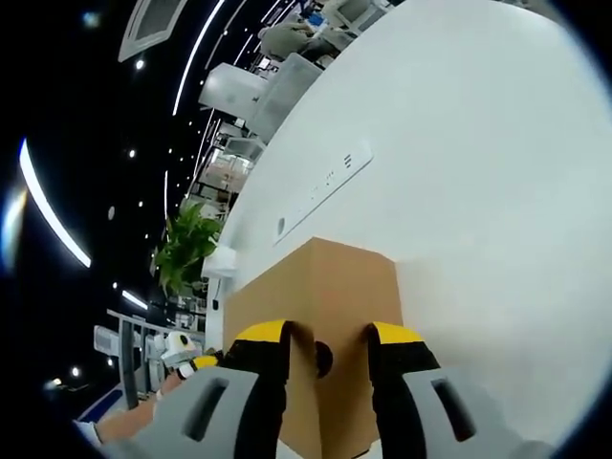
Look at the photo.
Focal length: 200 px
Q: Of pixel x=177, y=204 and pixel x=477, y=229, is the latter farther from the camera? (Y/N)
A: N
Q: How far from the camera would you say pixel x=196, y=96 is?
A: 367.0 centimeters
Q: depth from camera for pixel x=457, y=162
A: 14.4 centimeters
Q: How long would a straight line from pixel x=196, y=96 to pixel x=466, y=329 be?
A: 613.3 centimeters
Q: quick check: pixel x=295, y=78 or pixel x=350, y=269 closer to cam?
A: pixel x=350, y=269
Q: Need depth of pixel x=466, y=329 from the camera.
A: 10.5 centimeters
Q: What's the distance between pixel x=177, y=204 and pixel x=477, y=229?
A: 664.8 centimeters
